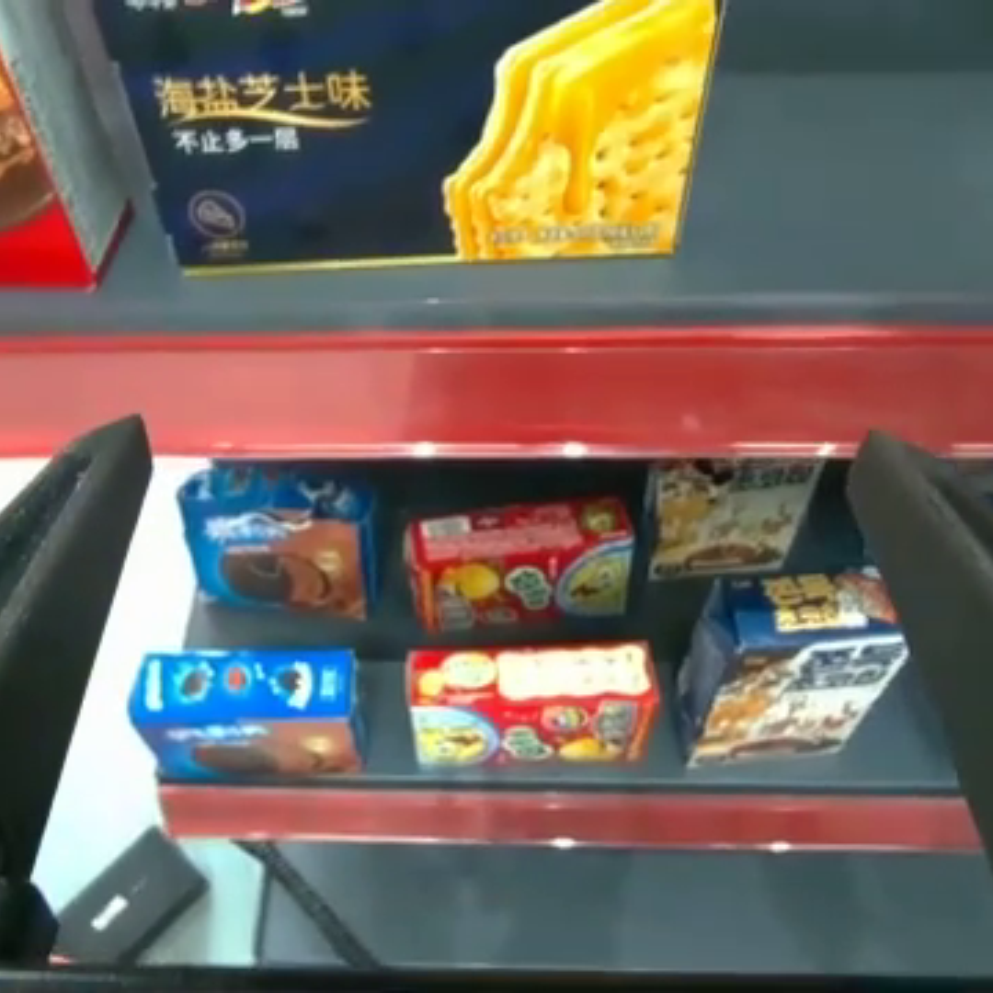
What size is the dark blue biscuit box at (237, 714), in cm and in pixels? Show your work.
Physical size ~ 13.5 cm
Edges: (131, 714), (357, 714)
Size in pixels = 357 - 131 = 226 px
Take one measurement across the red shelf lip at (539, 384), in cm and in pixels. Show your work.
Physical size ~ 3.7 cm
Edges: (539, 332), (539, 453)
Size in pixels = 453 - 332 = 121 px
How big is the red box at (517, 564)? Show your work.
Physical size ~ 14.4 cm
Edges: (413, 574), (633, 553)
Size in pixels = sqrt((633 - 413)**2 + (574 - 553)**2) = 221 px
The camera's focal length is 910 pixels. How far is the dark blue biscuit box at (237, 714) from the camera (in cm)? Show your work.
Depth = focal length * physical size / size in pixels = 910 * 13.5 / 226 = 54.4 cm
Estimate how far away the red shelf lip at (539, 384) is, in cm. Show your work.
Depth = focal length * physical size / size in pixels = 910 * 3.7 / 121 = 27.8 cm
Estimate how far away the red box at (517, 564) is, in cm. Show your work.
Depth = focal length * physical size / size in pixels = 910 * 14.4 / 221 = 59.3 cm
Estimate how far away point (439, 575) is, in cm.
59.2
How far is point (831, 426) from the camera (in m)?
0.277
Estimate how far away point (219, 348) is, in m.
0.270
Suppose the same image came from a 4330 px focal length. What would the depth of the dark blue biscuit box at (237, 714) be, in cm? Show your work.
Depth = focal length * physical size / size in pixels = 4330 * 13.5 / 226 = 258.7 cm
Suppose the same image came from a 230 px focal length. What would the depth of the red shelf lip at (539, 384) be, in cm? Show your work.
Depth = focal length * physical size / size in pixels = 230 * 3.7 / 121 = 7.0 cm
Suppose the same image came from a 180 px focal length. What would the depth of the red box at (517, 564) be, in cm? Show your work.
Depth = focal length * physical size / size in pixels = 180 * 14.4 / 221 = 11.7 cm
